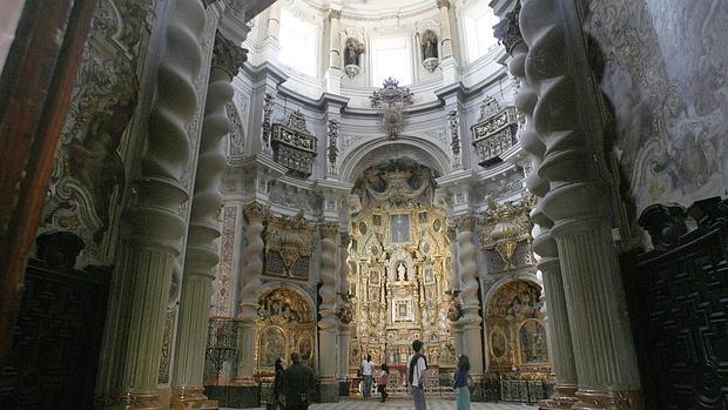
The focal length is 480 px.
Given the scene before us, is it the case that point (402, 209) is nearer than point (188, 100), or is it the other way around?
point (188, 100)

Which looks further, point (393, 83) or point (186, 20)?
point (393, 83)

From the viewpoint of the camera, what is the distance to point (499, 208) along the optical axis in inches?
606

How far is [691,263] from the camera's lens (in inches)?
140

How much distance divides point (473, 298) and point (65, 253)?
1329 cm

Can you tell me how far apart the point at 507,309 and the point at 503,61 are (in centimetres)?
807

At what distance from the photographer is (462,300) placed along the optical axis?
15.6 meters

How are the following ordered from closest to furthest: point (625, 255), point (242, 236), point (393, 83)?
point (625, 255) → point (242, 236) → point (393, 83)

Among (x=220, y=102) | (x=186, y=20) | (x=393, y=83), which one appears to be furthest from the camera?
(x=393, y=83)

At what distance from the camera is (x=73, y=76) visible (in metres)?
2.15

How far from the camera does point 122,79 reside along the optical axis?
15.0 feet

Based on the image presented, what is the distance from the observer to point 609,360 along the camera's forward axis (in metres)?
4.23

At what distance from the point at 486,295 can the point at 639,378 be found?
447 inches

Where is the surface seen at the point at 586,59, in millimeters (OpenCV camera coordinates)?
(2491, -1630, 5320)

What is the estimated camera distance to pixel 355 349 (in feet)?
59.8

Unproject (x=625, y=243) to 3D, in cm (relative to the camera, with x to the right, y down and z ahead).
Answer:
(248, 37, 450)

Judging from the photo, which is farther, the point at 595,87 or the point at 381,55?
the point at 381,55

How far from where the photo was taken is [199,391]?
6055 mm

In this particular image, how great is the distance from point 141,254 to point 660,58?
16.2 feet

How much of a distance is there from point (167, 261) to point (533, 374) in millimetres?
12568

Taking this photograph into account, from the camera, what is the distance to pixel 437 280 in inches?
757

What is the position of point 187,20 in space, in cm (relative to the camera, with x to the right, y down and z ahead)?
(-200, -209, 538)

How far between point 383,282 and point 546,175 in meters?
15.2
